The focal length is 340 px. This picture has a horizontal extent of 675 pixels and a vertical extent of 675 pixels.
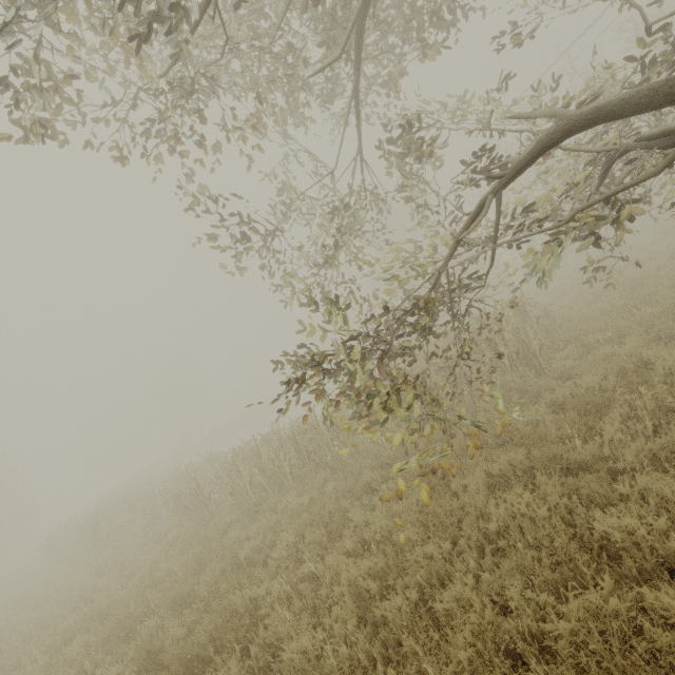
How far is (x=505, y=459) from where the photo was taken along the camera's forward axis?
510 centimetres

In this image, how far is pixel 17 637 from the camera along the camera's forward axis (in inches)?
396

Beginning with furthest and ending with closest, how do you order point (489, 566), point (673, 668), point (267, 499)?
1. point (267, 499)
2. point (489, 566)
3. point (673, 668)

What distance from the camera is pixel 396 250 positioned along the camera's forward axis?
5.32m

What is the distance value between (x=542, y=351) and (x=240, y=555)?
8920 mm

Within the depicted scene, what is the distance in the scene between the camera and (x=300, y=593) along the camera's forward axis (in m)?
5.48

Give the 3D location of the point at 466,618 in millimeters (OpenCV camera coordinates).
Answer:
(1205, 2622, 3148)

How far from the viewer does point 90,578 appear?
12086 millimetres

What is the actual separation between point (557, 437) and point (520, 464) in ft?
2.93

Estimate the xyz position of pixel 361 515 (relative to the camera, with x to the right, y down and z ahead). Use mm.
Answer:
(446, 3338, 6340)

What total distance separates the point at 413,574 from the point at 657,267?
13.1m

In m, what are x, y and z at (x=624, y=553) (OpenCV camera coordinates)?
(2.76, 2.07, 3.25)

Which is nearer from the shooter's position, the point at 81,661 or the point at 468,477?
the point at 468,477

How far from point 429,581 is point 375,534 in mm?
1492

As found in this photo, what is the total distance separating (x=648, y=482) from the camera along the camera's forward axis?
3.30 meters

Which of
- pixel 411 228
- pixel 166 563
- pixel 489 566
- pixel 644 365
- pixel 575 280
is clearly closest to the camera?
pixel 489 566

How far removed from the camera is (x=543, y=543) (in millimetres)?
3627

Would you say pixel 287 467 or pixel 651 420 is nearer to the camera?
pixel 651 420

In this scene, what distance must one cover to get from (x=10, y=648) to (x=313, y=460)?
9.16 meters

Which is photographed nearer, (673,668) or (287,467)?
(673,668)
